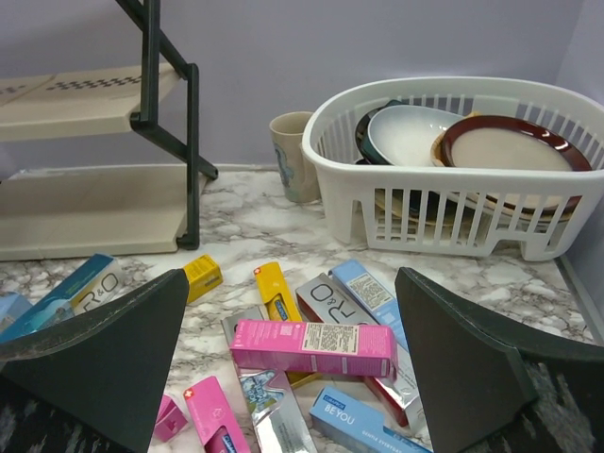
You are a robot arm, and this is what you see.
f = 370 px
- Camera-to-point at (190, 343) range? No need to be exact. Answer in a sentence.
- Seen from the camera, the point at (190, 343) lies at a depth of 18 inches.
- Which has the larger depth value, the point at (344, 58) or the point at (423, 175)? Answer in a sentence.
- In terms of distance to the camera, between the point at (344, 58) and the point at (423, 175) the larger belongs to the point at (344, 58).
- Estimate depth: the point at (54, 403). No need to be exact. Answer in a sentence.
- The distance from the camera to the point at (54, 403) comes out to 3 inches.
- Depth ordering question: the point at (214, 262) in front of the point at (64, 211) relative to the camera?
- yes
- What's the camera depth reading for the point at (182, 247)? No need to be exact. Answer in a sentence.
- The point at (182, 247) has a depth from the camera of 24 inches.
